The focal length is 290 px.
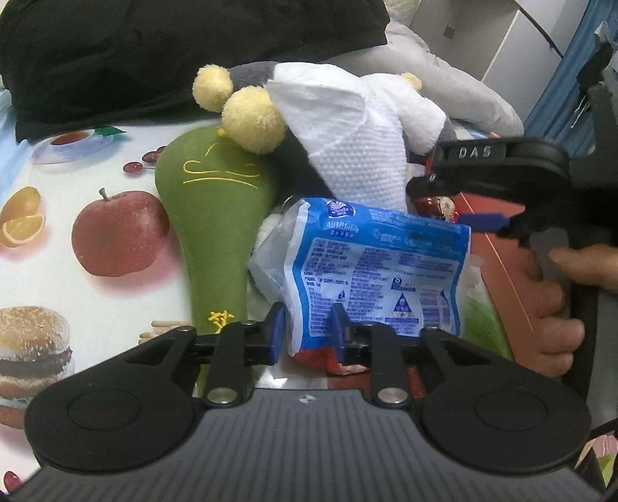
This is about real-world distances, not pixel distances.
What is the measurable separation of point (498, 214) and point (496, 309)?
0.363 ft

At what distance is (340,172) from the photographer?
0.587 ft

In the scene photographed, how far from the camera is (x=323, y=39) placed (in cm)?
32.9

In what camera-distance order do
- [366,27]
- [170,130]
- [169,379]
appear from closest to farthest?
[169,379] → [170,130] → [366,27]

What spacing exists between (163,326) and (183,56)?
287 millimetres

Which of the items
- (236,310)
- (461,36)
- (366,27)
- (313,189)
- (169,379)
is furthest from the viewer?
(461,36)

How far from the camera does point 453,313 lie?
192mm

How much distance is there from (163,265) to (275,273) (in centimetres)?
8.6

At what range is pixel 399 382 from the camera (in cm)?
6.4

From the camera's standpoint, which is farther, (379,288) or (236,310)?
(379,288)

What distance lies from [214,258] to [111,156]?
7.23 inches

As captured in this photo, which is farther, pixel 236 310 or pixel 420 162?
pixel 420 162

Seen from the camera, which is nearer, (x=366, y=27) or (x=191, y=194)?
(x=191, y=194)

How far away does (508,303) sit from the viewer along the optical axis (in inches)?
9.29

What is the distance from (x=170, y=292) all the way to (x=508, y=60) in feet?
7.001

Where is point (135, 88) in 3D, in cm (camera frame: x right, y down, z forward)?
(-19.5, -17.5, 25.0)

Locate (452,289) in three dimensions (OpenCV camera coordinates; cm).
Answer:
(10.9, 3.5, 19.8)

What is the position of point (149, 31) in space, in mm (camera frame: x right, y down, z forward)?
(-180, -239, 223)

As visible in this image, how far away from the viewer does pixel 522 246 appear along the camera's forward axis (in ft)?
0.639

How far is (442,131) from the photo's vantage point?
11.31 inches

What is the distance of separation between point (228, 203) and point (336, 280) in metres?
0.082

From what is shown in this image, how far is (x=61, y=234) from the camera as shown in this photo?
163mm

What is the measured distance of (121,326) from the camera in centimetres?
14.4
